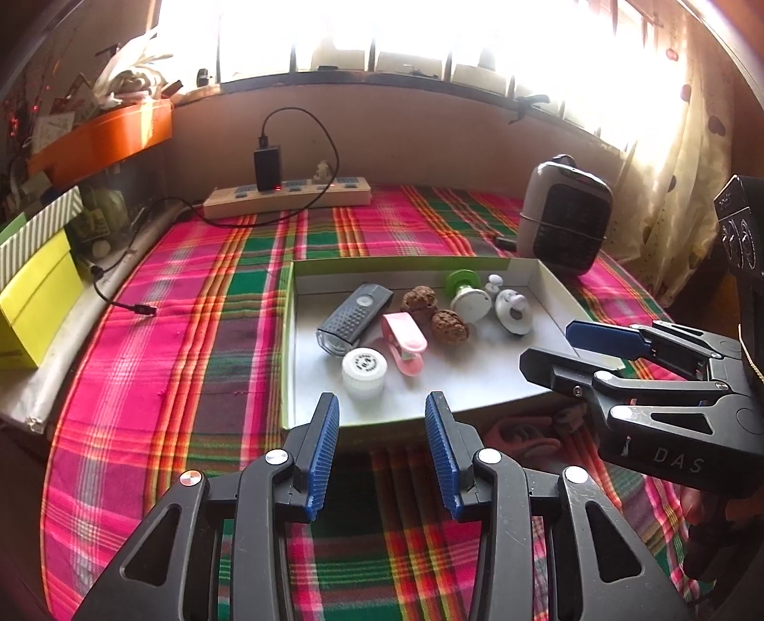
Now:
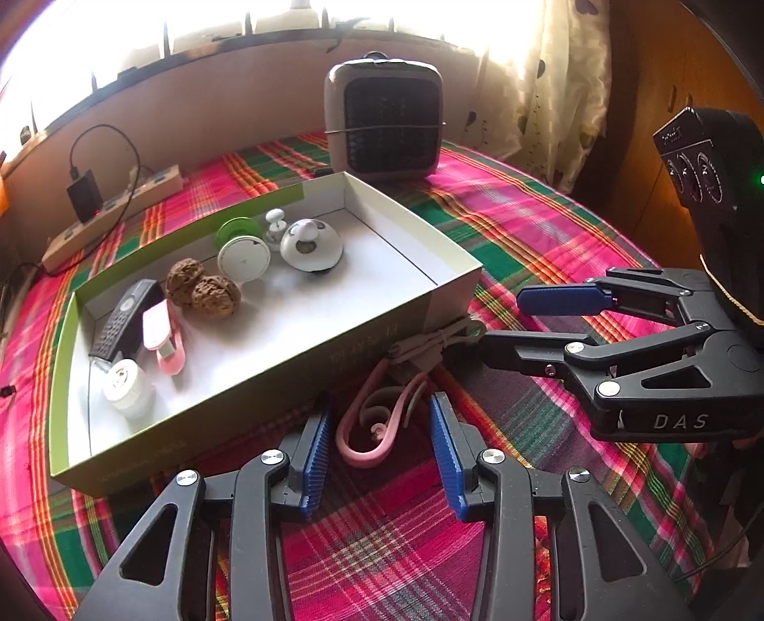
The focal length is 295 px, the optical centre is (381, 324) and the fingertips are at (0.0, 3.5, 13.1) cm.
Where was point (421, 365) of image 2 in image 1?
[573, 426]
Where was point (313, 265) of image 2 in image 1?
[516, 328]
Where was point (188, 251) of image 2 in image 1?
[412, 276]
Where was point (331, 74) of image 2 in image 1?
[539, 169]
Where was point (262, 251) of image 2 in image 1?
[487, 305]
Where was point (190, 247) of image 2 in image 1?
[413, 273]
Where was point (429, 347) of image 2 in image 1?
[579, 414]
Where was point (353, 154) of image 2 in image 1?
[538, 241]
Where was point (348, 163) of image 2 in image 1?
[532, 248]
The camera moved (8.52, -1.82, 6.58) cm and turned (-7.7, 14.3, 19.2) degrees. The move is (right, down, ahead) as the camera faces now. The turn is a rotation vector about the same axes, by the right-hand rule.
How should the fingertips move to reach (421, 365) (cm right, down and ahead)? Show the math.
Same point in image 1: (573, 426)
Lens distortion: too large to triangulate
Depth by eye ≈ 13.5 cm
Right of the camera = (x − centre x) × depth / focal length = (421 − 381) × 13.5 / 295 = 1.8 cm
Down from the camera = (y − centre y) × depth / focal length = (365 − 324) × 13.5 / 295 = 1.9 cm
Offset = (right, down, depth) − fingertips = (1.8, 1.9, 13.5) − (0.0, 3.5, 13.1) = (1.8, -1.6, 0.4) cm
Is that point where the fingertips would close? maybe
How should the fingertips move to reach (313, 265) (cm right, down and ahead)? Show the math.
Same point in image 1: (516, 328)
Lens distortion: too large to triangulate
Depth by eye ≈ 17.4 cm
Right of the camera ≈ -4.2 cm
Down from the camera ≈ -3.6 cm
Offset = (right, down, depth) − fingertips = (-4.2, -3.6, 17.4) − (0.0, 3.5, 13.1) = (-4.2, -7.1, 4.3) cm
Is that point where the fingertips would close? no
